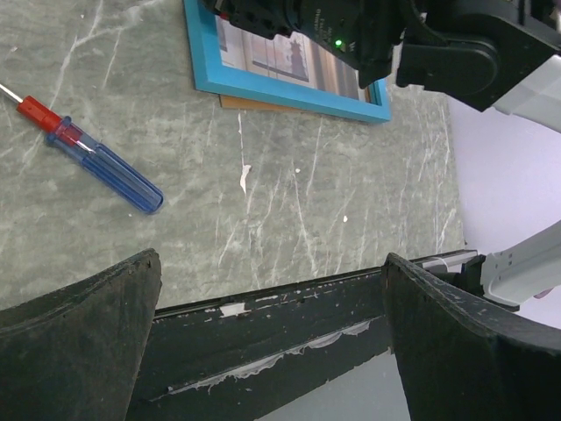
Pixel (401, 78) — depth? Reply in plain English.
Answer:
Maybe 23 centimeters.
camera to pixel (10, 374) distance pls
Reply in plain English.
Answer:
It's roughly 7 centimeters from the lens.
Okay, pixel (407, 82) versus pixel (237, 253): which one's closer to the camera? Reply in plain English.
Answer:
It looks like pixel (407, 82) is nearer.
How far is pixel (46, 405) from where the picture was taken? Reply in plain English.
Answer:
Around 8 centimeters.
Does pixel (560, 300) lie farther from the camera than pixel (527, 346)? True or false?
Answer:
true
